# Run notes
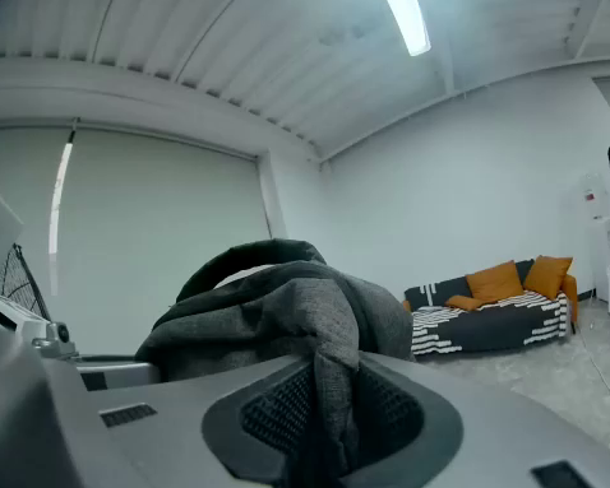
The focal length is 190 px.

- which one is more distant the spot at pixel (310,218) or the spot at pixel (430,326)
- Probably the spot at pixel (310,218).
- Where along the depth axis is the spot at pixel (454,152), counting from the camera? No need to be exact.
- Close to 198 centimeters.
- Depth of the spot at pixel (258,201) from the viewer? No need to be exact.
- Roughly 230 centimeters from the viewpoint.
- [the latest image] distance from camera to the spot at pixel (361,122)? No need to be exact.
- Maybe 260 centimeters.
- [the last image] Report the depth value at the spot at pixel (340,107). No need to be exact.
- Around 229 centimeters.
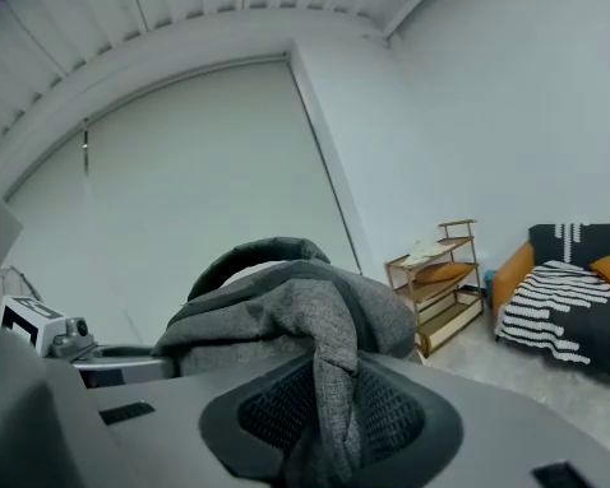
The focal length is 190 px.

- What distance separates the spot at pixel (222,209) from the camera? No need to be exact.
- Maybe 144 centimeters.
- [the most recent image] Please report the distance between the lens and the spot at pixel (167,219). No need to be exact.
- It's 135 centimeters away.
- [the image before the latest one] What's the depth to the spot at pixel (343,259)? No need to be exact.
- Close to 292 centimeters.
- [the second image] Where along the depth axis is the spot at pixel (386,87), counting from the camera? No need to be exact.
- Depth: 151 centimeters.
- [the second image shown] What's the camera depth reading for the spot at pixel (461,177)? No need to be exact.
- The spot at pixel (461,177) sits about 154 centimeters away.
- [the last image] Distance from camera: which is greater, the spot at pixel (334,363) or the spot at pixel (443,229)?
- It's the spot at pixel (443,229).
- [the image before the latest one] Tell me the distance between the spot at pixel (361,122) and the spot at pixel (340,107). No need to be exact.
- Close to 50 centimeters.
